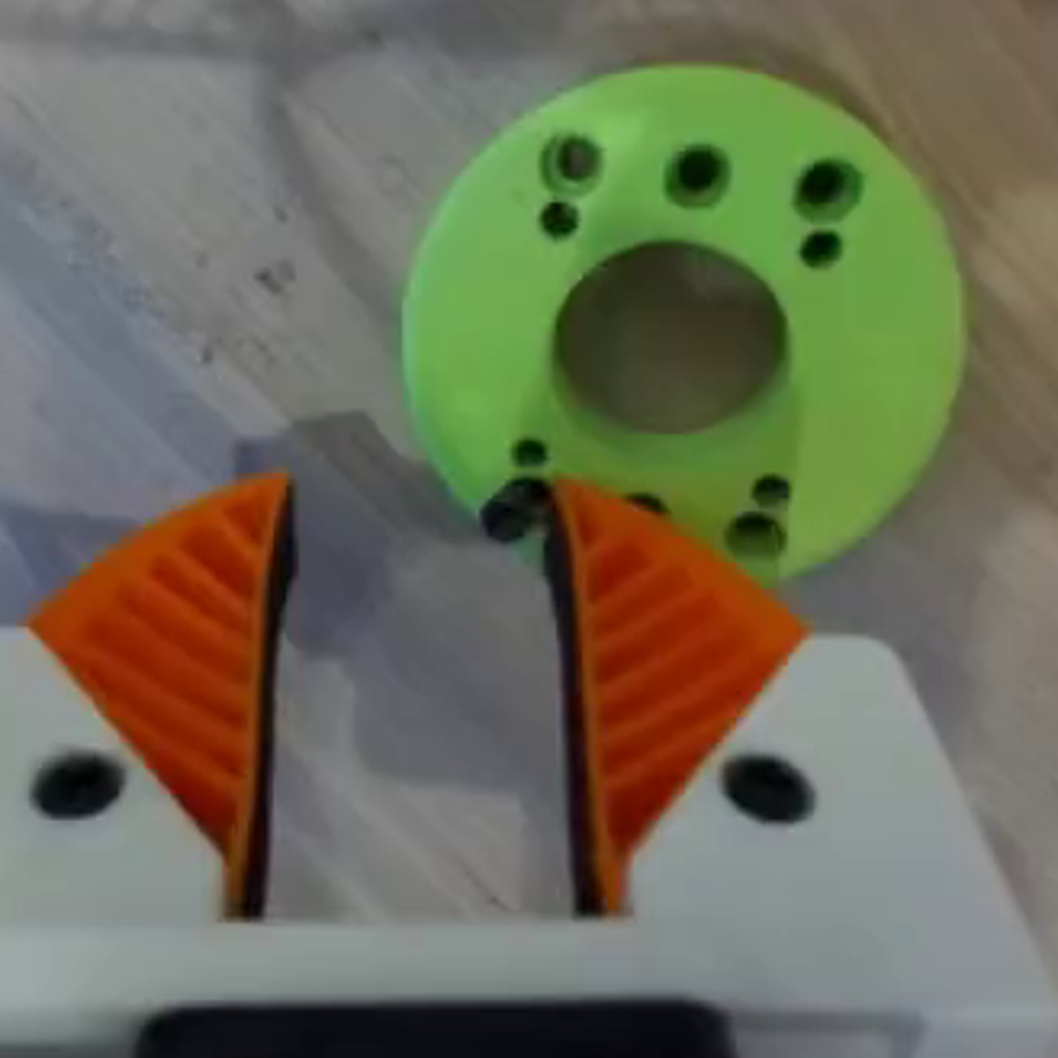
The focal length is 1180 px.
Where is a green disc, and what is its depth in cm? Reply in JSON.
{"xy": [693, 155], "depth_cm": 18.6}
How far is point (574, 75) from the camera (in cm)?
19.9
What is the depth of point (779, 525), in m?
0.196
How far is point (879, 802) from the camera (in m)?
0.134
